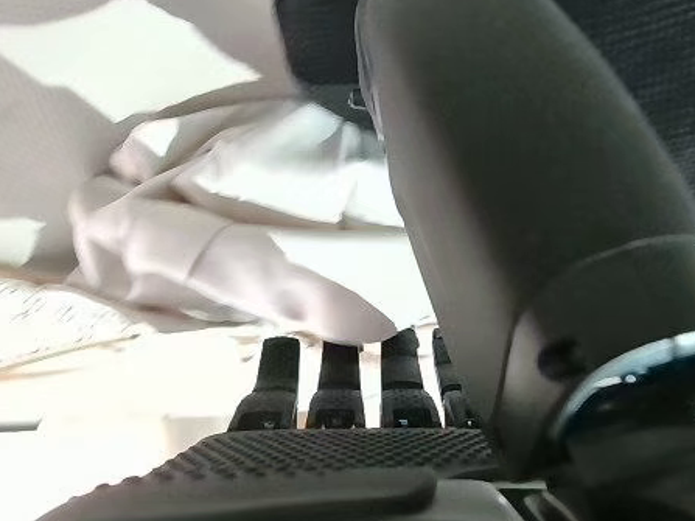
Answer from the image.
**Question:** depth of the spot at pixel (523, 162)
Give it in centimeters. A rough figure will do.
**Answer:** About 6 cm.

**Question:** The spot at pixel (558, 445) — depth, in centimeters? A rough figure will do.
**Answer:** About 5 cm.

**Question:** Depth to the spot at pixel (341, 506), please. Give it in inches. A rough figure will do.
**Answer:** About 2 in.

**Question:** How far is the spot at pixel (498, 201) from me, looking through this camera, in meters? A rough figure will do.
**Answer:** About 0.06 m.

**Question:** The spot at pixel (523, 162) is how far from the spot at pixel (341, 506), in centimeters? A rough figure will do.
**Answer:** About 5 cm.

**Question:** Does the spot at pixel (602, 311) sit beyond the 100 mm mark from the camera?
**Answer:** No.

